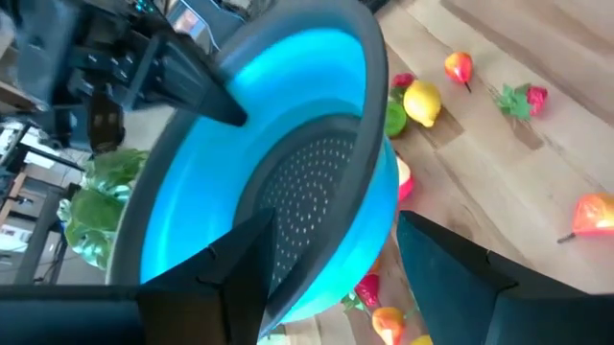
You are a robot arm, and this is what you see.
Prompt: From where the fingers are now, what move reaches the strawberry seen at (x=367, y=287)? Give all three directions. In mm, please. Return JSON. Positive means left and down and forward.
Response: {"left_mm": -51, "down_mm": 168, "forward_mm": 170}

Prompt: Is the fruit seen at (x=420, y=99) on the left or right of the gripper as seen in the photo? Return JSON.
Response: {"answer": "right"}

Prompt: How far must the jaws travel forward to reach the level of the fruit seen at (x=420, y=99)? In mm, please. Return JSON.
Response: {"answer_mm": 281}

